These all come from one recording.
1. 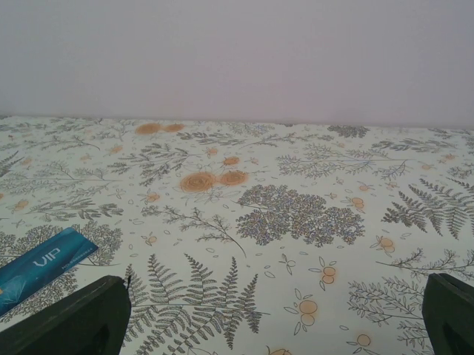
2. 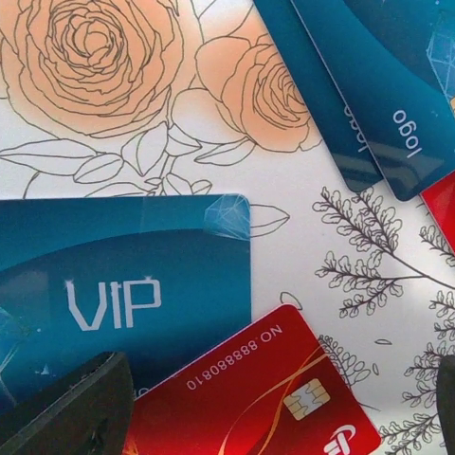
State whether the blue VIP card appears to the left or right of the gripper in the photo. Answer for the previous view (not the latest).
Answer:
left
